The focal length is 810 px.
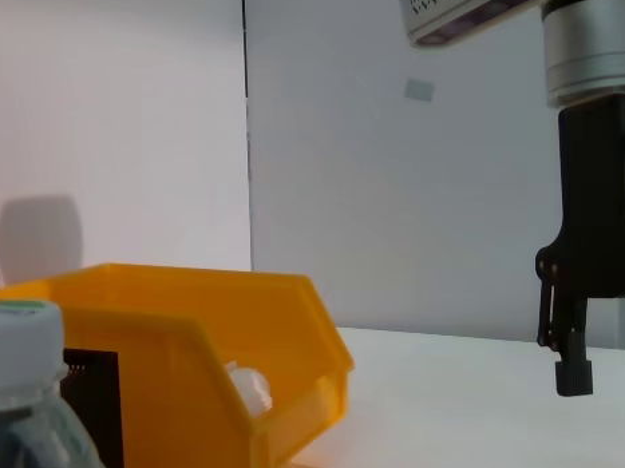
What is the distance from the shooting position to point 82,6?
0.655 metres

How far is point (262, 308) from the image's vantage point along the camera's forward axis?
571mm

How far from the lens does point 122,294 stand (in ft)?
2.030

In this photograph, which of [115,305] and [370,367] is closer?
[115,305]

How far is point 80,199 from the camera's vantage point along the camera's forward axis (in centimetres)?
65.4

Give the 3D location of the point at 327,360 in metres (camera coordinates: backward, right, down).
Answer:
(-0.552, 0.010, 0.086)

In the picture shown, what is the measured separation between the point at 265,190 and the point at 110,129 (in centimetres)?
26.7

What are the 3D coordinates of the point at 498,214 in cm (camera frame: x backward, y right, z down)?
(-84.4, 19.1, -2.0)

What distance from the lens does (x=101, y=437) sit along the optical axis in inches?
15.98

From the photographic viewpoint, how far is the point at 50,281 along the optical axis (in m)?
0.582

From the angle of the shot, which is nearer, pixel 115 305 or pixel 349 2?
pixel 115 305

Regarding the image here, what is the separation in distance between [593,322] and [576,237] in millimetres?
476

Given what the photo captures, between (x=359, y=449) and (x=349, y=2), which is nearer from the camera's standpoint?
(x=359, y=449)

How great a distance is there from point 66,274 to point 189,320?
187mm

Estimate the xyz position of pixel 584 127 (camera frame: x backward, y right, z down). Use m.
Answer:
(-0.387, 0.127, -0.050)

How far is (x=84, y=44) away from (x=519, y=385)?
45.4 cm

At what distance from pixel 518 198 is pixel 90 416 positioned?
1.825ft

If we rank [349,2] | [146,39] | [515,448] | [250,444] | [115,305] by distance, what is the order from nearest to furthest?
[250,444]
[515,448]
[115,305]
[146,39]
[349,2]

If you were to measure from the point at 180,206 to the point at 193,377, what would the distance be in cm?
36.2

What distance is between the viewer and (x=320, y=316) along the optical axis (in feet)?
1.823

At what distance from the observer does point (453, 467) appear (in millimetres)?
527

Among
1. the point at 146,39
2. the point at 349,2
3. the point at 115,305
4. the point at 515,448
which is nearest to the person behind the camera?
the point at 515,448

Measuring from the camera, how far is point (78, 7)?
649mm
